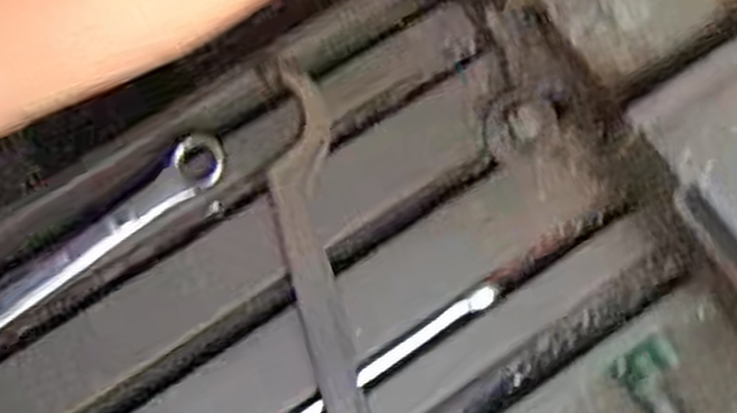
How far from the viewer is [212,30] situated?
465mm

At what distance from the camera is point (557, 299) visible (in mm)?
539

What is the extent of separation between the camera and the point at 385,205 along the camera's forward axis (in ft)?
1.836

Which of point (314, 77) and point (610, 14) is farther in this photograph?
point (314, 77)

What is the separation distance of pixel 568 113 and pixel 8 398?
0.349 m

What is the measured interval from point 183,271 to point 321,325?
0.084 m

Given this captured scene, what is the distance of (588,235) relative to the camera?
0.547 meters

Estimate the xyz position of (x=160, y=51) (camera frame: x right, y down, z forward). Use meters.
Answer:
(-0.097, -0.073, 0.455)

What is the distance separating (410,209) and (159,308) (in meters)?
0.152

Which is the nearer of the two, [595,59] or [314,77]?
[595,59]

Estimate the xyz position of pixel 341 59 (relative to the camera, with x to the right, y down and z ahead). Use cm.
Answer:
(-1.6, -8.9, 58.8)

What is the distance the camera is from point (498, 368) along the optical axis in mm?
538

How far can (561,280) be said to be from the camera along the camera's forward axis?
54.0 centimetres

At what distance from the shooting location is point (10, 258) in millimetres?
556

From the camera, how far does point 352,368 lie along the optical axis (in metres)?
0.531

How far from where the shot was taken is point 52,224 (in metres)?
0.558

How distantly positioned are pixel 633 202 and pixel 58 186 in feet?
1.075

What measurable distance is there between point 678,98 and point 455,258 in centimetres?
15.6

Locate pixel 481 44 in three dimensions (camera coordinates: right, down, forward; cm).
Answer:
(6.8, -9.8, 58.2)

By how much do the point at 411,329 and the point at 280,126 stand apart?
13.9 cm
